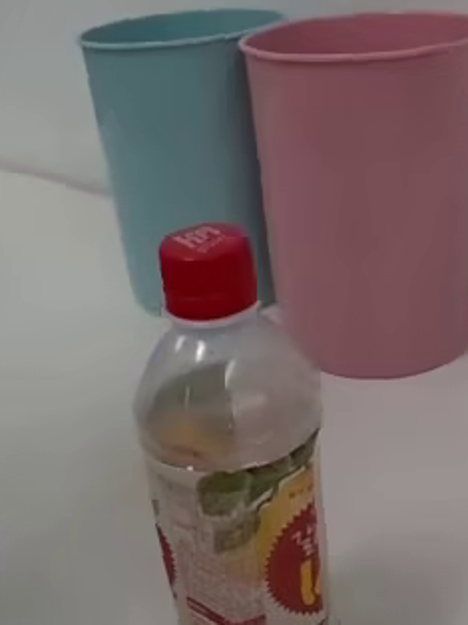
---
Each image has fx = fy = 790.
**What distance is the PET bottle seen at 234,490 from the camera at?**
Around 0.265 metres.

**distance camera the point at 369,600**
Somewhere near 0.376 metres.

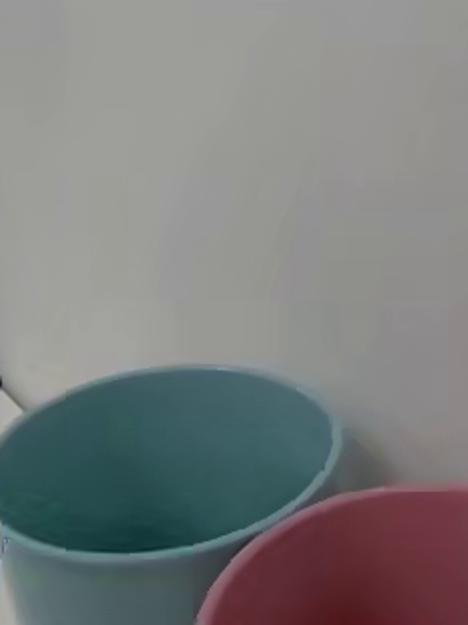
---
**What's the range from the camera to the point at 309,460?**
That's 0.389 metres.

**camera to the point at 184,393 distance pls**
The camera is 0.435 metres from the point at 184,393.

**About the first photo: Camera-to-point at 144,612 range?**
About 0.387 metres from the camera.

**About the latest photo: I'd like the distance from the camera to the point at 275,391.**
It's 0.411 metres away.

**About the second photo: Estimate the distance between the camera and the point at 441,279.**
That's 0.326 metres.

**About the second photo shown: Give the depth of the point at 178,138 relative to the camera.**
Looks like 0.466 metres.

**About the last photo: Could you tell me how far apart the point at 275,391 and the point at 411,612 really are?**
Roughly 0.133 metres in a straight line.

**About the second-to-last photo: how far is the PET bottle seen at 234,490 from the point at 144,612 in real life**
About 0.157 metres apart.

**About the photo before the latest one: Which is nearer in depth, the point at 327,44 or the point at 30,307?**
Should be the point at 327,44.

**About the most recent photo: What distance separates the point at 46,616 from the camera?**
Roughly 0.320 metres from the viewpoint.

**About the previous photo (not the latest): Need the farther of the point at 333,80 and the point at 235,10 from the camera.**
The point at 235,10 sits farther back.

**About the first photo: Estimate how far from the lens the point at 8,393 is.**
Roughly 0.577 metres.

